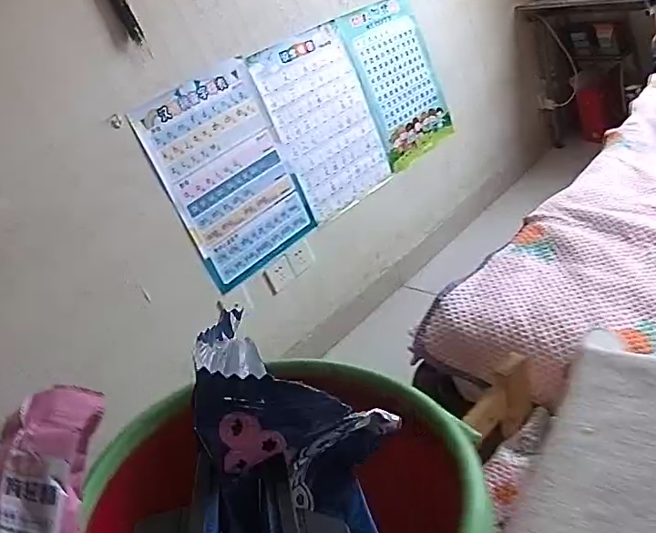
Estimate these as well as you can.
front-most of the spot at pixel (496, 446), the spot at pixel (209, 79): The spot at pixel (496, 446)
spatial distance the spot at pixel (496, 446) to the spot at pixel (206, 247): 1.02 metres
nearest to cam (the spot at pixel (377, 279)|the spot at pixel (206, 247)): The spot at pixel (206, 247)
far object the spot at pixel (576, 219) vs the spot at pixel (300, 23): The spot at pixel (300, 23)
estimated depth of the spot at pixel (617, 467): 0.27 metres
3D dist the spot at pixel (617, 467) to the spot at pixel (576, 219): 0.94 metres
